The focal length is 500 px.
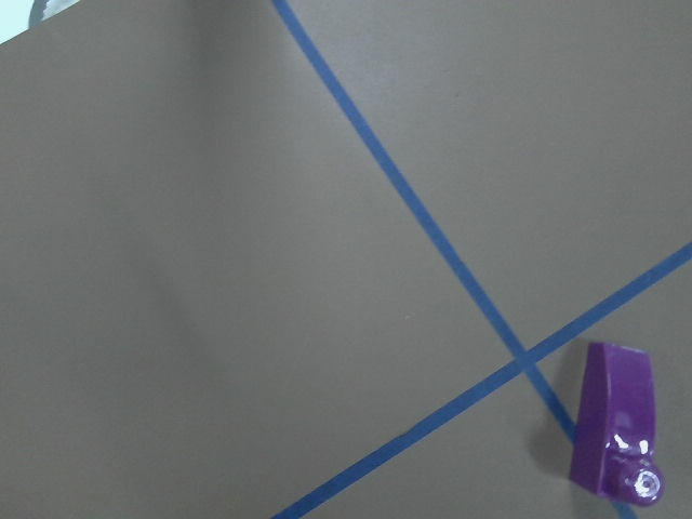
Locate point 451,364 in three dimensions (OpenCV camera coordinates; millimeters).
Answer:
(72, 70, 345)

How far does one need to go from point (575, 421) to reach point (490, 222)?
148 millimetres

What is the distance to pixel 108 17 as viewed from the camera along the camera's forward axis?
38.2cm

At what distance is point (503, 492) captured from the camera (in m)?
0.33

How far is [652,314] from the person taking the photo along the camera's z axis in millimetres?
352

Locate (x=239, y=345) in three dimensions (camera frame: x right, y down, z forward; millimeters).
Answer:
(-74, 57, 346)

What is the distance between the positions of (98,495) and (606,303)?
1.209 ft

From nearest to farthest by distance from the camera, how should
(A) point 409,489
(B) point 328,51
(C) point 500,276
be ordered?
(A) point 409,489 < (C) point 500,276 < (B) point 328,51

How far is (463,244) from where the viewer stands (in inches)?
14.10

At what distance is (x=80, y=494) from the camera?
331 millimetres

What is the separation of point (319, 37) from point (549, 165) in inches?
7.75

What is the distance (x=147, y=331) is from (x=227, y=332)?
5.5 cm

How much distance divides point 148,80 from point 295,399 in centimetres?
25.7

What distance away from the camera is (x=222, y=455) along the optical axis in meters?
0.34

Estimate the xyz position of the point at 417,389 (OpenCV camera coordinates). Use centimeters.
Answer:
(4.9, 8.7, 34.3)

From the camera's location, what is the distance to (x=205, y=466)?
334mm

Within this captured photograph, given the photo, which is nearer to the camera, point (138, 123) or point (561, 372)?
point (561, 372)

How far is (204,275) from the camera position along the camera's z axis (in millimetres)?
353

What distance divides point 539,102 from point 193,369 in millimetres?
316

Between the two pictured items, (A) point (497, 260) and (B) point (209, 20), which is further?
(B) point (209, 20)

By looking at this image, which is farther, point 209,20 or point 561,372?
point 209,20

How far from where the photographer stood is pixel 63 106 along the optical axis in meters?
0.37

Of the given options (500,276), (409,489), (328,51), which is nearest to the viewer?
(409,489)
